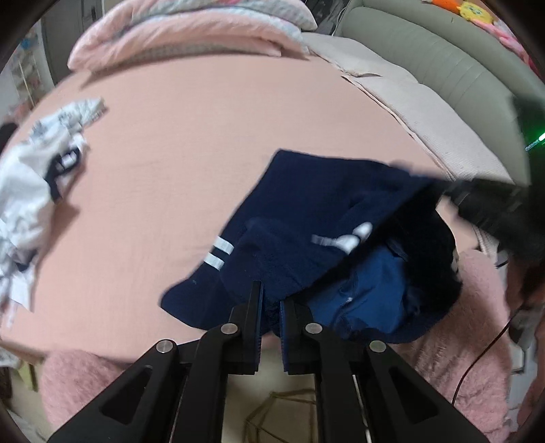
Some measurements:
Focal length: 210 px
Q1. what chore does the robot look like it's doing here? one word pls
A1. Folding

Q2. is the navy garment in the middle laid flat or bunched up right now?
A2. Bunched up, partly lifted

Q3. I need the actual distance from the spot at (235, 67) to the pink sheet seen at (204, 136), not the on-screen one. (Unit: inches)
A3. 13.8

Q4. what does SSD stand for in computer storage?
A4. Solid-state drive

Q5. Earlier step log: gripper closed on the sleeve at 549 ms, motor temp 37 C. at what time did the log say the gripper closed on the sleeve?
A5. 549 ms

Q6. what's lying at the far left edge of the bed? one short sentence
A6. It's a rumpled white and blue piece of fabric, probably clothing.

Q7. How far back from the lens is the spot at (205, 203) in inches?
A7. 9.5

